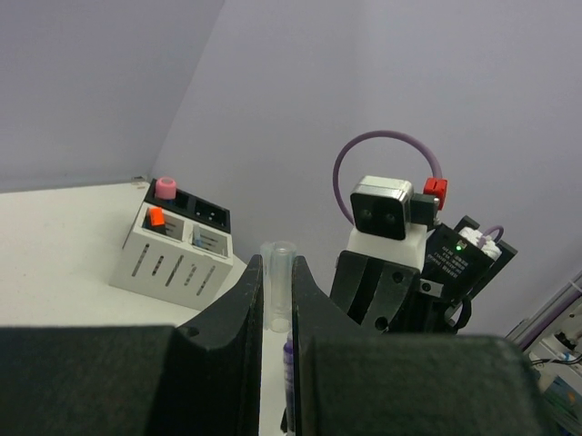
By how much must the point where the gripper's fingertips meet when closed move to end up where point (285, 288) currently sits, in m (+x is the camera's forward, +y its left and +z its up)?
(0.001, -0.003, -0.004)

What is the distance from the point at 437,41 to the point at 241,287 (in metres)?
0.81

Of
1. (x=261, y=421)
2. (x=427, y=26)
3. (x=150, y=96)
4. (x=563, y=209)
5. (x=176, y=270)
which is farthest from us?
(x=150, y=96)

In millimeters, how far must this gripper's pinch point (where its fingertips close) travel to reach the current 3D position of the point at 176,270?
550

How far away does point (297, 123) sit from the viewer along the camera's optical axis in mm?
889

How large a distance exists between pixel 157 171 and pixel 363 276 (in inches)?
38.46

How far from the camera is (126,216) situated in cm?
83.8

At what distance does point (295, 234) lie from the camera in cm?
93.5

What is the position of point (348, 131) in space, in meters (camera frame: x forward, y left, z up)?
(0.844, -0.124, 0.213)

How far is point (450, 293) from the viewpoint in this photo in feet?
0.98

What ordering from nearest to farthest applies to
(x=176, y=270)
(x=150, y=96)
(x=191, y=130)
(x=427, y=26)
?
1. (x=176, y=270)
2. (x=427, y=26)
3. (x=150, y=96)
4. (x=191, y=130)

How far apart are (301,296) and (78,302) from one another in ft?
1.99

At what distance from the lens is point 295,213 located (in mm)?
927

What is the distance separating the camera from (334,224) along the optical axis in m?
0.89

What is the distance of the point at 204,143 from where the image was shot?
1005 millimetres

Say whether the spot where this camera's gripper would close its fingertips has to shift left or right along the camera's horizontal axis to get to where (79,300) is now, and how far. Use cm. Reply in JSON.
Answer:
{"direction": "left", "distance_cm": 35.1}

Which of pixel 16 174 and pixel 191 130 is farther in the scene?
pixel 191 130

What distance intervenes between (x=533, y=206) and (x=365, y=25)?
0.53 metres

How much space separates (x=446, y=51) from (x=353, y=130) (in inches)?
9.89

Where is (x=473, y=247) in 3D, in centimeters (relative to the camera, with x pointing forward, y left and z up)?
(29.1, -14.6, -2.2)

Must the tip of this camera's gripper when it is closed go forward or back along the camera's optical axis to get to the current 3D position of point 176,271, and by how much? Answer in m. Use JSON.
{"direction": "forward", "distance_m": 0.504}

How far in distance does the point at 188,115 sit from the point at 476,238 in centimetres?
90.7

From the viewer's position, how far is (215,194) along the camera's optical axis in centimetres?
101.4

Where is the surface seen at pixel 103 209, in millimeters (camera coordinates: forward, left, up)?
(814, 447, 27)

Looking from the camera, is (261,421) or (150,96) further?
(150,96)

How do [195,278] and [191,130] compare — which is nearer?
[195,278]

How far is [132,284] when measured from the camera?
0.65m
